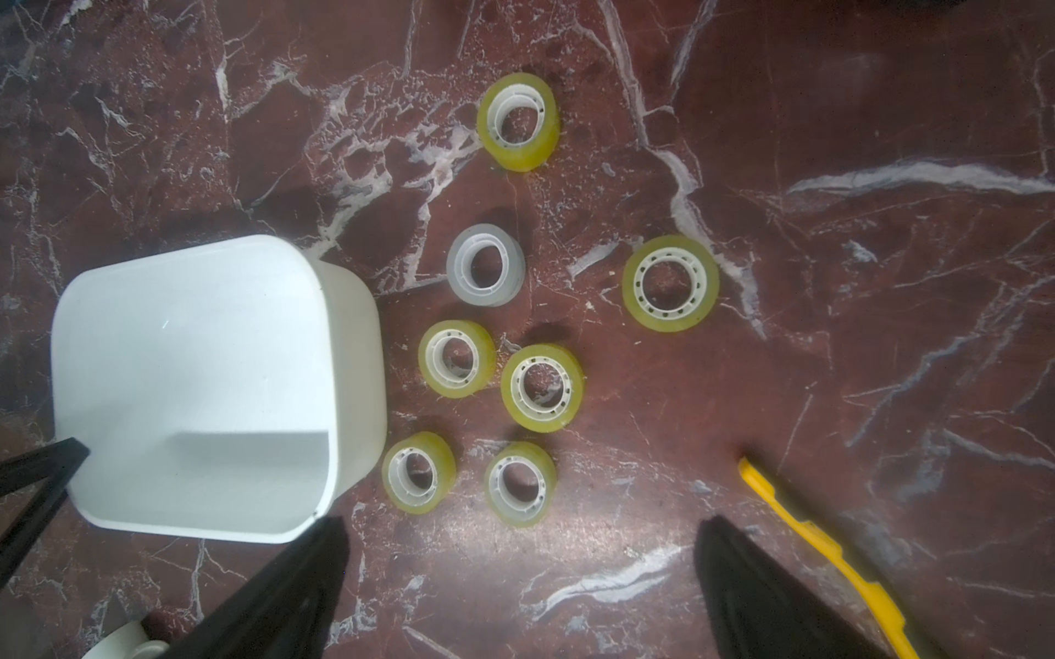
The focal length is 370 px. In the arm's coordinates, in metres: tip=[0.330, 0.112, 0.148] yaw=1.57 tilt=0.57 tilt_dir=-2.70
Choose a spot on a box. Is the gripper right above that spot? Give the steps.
Box: pixel (199, 371)
Spot straight below the gripper: (581, 425)
Error right in the image: about -0.318 m
Error up in the image: about 0.023 m
Image right, in the arm's axes = (cos(yaw), sin(yaw)) = (cos(1.57), sin(1.57)) = (0.001, 1.000)
Image up, in the arm's axes = (-sin(yaw), cos(yaw)) = (-1.000, 0.001)
Move = error right * image right + error up * image up = -0.318 * (0.001, 1.000) + 0.023 * (-1.000, 0.001) = (-0.023, -0.318) m
New position = tip + move = (0.330, 0.112) + (-0.023, -0.318) = (0.307, -0.206) m
Distance to move = sqrt((-0.023)^2 + (-0.318)^2) = 0.319 m
Lined up (within 0.02 m)? 0.319 >= 0.02, so no
